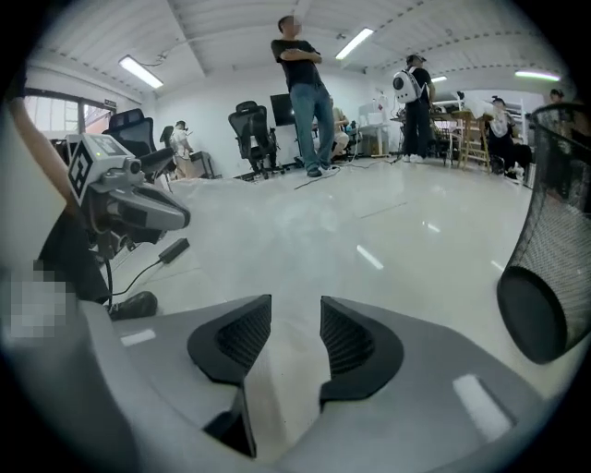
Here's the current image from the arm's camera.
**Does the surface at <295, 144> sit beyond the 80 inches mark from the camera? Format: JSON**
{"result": true}

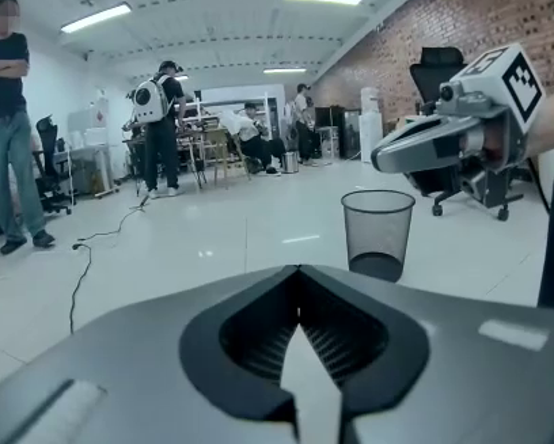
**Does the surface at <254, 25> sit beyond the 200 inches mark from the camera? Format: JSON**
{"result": false}

